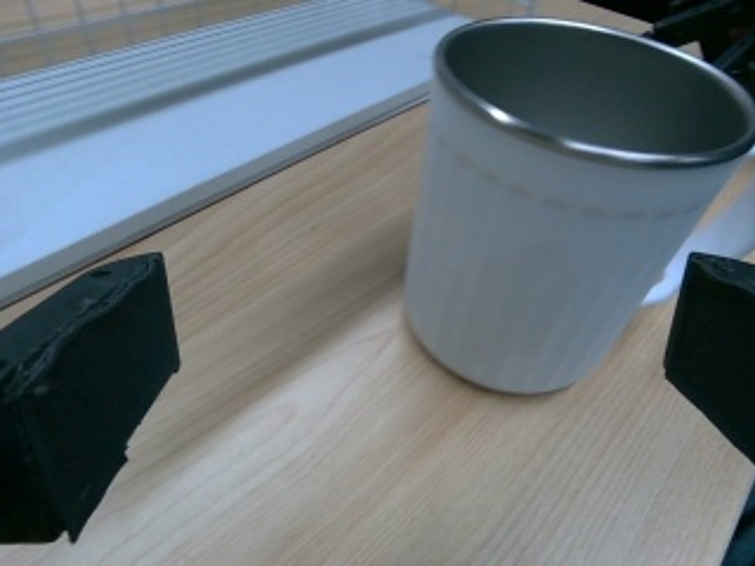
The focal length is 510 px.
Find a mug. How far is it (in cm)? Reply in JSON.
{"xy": [546, 262], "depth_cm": 14.0}
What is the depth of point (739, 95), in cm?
14.2
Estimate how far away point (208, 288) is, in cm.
21.2
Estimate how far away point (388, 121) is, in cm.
32.4
